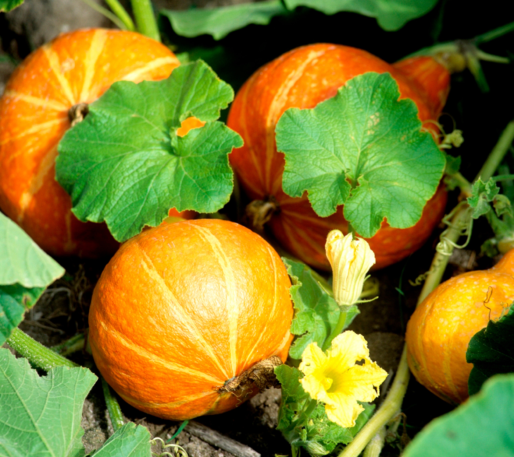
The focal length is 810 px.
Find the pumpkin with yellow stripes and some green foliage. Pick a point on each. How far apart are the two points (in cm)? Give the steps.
Pumpkin with yellow stripes: at (308, 91), depth ≈ 69.3 cm
Green foliage: at (150, 151), depth ≈ 65.6 cm
Difference across the image ≈ 14.1 cm
Depth difference = 69.3 − 65.6 = 3.7 cm
Straight-line distance = √(difference across the image² + depth difference²) = √(14.1² + 3.7²) = 14.6 cm
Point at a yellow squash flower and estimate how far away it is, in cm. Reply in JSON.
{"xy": [341, 377], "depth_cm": 53.9}
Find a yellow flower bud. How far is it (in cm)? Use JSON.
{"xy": [348, 265], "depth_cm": 55.5}
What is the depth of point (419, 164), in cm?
63.9
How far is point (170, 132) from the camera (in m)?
0.66
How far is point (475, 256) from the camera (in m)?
0.72
